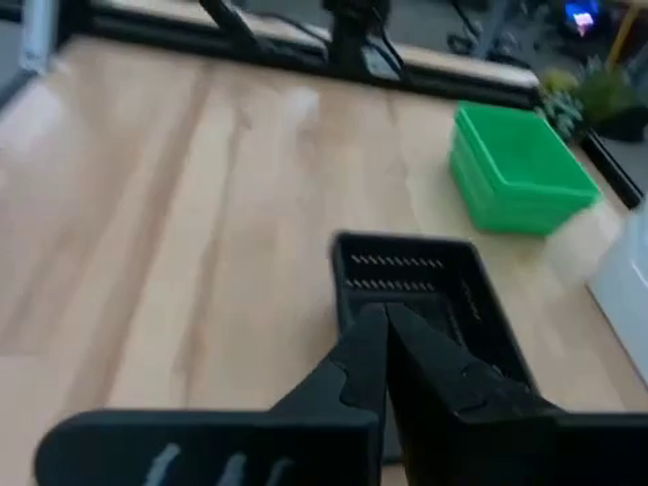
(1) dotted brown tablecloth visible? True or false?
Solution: false
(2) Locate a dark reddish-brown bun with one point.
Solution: no dark reddish-brown bun in this image
